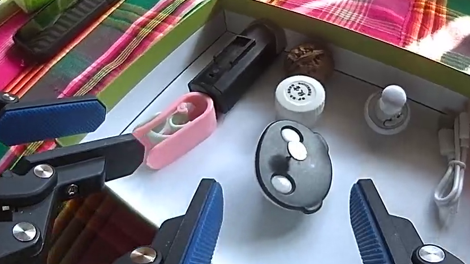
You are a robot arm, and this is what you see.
Operator: If the black oval remote and the pink clip were packed in a box in reverse order from how the photo shows them, which side would the pink clip be on, right or left?
[1] left
[2] right
Robot: 2
Operator: If the gripper drifted off the black oval remote and ended up over the pink clip, which way did it drift, right or left?
[1] right
[2] left
Robot: 2
Operator: If the image were cropped to keep only x >= width / 2, would the walnut be cut out?
[1] yes
[2] no
Robot: 2
